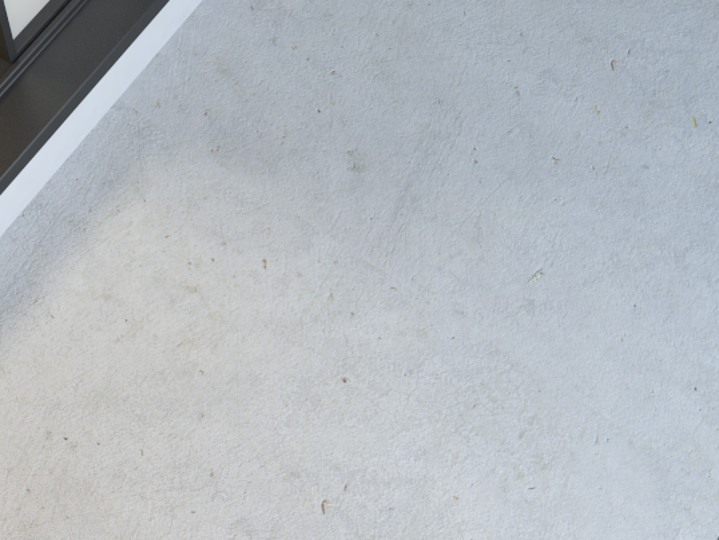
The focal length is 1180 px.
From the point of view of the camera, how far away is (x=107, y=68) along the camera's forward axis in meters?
1.77

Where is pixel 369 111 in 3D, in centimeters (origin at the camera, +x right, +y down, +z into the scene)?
(2, -25, 193)

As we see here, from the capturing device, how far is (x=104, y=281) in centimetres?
177

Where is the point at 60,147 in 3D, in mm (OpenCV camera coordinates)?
(-437, -177, 1782)

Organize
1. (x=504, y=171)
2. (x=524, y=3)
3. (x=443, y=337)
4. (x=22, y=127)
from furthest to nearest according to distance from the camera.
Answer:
1. (x=524, y=3)
2. (x=504, y=171)
3. (x=443, y=337)
4. (x=22, y=127)

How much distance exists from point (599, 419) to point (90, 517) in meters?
0.77

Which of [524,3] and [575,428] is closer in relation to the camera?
[575,428]

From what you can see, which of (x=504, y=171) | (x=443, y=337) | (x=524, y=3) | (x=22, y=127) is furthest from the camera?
(x=524, y=3)

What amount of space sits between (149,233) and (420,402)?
0.48 meters

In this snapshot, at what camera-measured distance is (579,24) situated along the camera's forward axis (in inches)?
80.9

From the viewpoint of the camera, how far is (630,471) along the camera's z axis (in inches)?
69.8

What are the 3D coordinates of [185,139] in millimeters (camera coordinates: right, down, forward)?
(-268, -200, 1867)

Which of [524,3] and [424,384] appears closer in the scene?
[424,384]

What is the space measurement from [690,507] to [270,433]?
2.13ft

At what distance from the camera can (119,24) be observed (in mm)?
1766

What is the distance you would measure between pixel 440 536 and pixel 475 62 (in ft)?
2.62

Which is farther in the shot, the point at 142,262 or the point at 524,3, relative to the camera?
the point at 524,3

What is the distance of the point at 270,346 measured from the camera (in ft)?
5.79

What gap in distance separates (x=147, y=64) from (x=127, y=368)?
50cm

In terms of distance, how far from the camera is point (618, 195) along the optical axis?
194cm

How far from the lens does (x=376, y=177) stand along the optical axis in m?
1.89

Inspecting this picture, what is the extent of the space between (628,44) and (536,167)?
1.00 feet

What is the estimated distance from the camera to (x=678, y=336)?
73.5 inches
